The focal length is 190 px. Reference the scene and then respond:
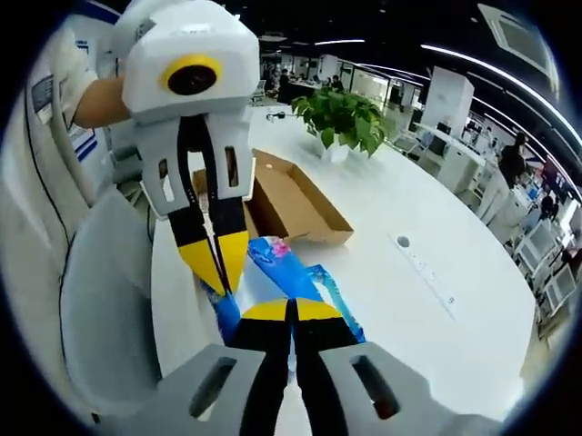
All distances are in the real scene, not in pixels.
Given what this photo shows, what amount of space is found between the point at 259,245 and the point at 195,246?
0.221 feet

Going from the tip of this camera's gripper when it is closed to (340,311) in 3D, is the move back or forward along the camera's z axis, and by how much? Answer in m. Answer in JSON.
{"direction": "forward", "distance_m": 0.141}

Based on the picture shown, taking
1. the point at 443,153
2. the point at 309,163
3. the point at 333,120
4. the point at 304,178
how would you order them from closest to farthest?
the point at 304,178 → the point at 333,120 → the point at 309,163 → the point at 443,153

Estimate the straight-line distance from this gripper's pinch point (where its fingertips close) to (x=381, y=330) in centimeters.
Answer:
26.2

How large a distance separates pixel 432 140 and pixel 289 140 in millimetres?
4305

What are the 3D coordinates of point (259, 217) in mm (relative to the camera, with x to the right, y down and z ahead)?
(-75, 7, 441)

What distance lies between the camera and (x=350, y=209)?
1.716 ft

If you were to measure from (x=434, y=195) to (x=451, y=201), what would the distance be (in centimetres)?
11.4

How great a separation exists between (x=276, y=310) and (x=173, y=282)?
0.325m

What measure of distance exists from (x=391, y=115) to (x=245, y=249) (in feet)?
19.206

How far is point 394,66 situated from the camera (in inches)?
158.48

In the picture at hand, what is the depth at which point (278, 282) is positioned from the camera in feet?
0.453

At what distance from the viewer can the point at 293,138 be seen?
908 mm

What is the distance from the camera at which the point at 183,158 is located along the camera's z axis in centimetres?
10.7

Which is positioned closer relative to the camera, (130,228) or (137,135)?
(137,135)

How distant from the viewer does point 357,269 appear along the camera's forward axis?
37.7 centimetres

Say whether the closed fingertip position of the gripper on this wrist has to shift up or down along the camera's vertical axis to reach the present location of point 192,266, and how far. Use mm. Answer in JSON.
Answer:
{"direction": "up", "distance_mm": 22}

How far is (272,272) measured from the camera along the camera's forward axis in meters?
0.147

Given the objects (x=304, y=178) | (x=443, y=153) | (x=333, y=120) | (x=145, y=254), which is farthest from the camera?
(x=443, y=153)

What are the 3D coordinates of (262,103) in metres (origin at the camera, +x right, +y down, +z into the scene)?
(-0.798, -3.013, 4.505)

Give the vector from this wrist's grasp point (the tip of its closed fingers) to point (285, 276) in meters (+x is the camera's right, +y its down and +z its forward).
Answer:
(-0.016, -0.006, 0.018)

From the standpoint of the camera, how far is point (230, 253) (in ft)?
0.388

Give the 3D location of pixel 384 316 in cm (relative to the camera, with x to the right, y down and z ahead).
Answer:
(17.4, 19.3, 29.5)

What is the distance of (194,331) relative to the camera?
24.7 cm

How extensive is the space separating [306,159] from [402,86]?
21.073 feet

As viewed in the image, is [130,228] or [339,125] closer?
[130,228]
